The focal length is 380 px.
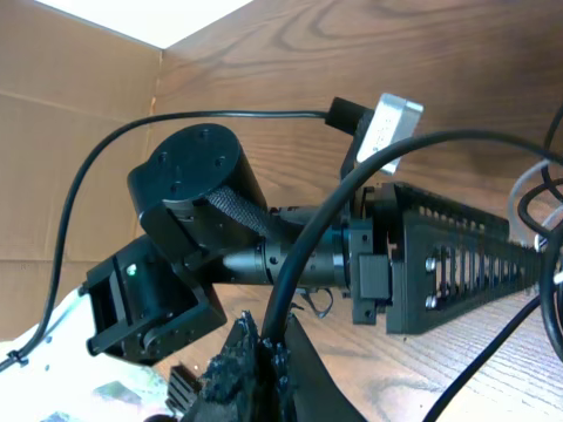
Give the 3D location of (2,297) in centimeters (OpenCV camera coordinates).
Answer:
(-68.8, 21.3, 88.8)

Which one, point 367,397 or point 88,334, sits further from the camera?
point 367,397

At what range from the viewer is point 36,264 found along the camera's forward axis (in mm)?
922

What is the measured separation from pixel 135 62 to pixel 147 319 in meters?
0.946

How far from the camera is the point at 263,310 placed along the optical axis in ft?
1.961

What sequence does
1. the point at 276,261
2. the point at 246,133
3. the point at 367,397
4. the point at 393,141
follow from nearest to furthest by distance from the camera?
1. the point at 393,141
2. the point at 276,261
3. the point at 367,397
4. the point at 246,133

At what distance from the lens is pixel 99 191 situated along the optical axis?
38.70 inches

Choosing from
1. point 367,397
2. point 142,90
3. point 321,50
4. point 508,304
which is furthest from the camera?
point 142,90

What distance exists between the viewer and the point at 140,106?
3.355 feet

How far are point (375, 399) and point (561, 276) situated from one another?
0.275 metres

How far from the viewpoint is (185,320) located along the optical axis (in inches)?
9.27

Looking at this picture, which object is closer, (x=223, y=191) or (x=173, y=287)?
(x=223, y=191)

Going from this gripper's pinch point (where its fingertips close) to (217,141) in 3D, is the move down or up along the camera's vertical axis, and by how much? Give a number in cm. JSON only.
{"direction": "up", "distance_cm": 7.3}

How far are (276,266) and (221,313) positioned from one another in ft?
0.164

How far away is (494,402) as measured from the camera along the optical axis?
0.350 meters

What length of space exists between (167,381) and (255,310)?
367 mm

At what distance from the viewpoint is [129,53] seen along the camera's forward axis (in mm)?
978

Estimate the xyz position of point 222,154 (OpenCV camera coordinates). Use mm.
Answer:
(-32, -30, 202)

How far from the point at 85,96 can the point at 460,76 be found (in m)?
0.880

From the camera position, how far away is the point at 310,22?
0.582 metres

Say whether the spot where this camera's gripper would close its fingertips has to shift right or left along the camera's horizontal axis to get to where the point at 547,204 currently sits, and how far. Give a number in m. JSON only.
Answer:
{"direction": "right", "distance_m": 0.231}

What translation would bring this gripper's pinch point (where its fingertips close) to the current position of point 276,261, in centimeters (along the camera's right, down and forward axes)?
(0.3, -0.2, 15.0)

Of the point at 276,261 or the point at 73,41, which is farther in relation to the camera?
the point at 73,41

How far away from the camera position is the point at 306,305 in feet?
1.744

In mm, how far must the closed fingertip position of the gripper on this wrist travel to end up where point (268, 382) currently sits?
28

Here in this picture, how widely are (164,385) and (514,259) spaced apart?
823 mm

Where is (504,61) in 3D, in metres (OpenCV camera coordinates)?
(0.211, -0.142, 0.372)
